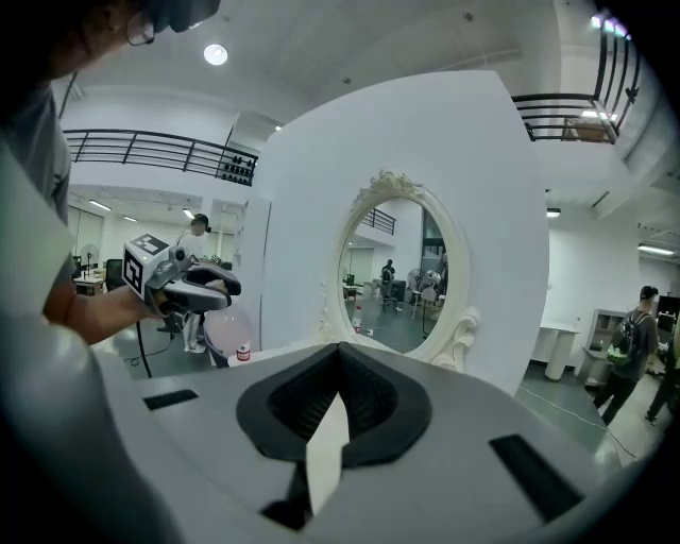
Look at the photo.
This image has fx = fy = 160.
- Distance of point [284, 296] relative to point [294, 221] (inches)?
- 21.7 in
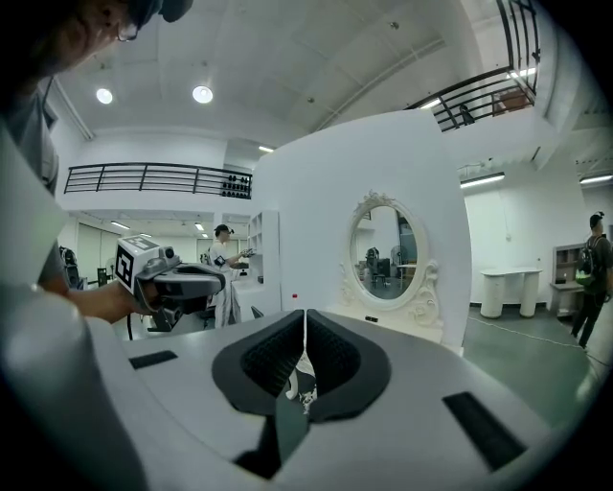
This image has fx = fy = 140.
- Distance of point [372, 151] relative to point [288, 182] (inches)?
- 49.0 in
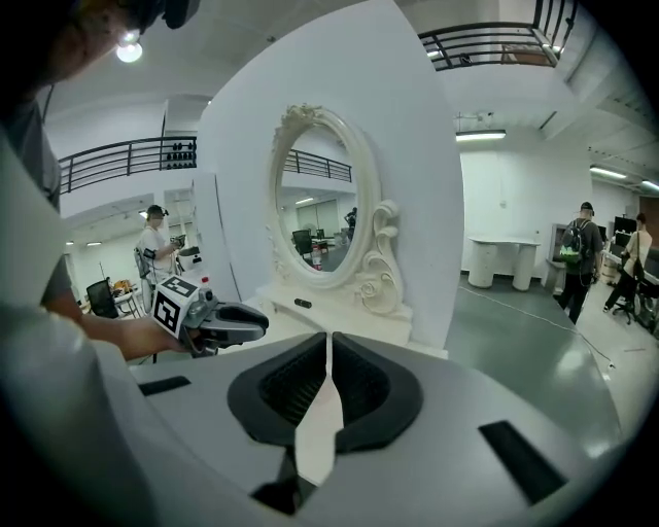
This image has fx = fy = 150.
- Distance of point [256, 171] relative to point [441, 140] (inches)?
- 33.4 in
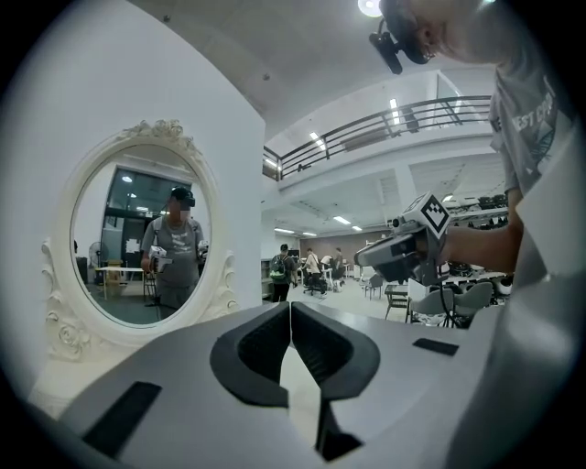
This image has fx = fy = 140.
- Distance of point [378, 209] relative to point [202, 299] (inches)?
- 175.4 in
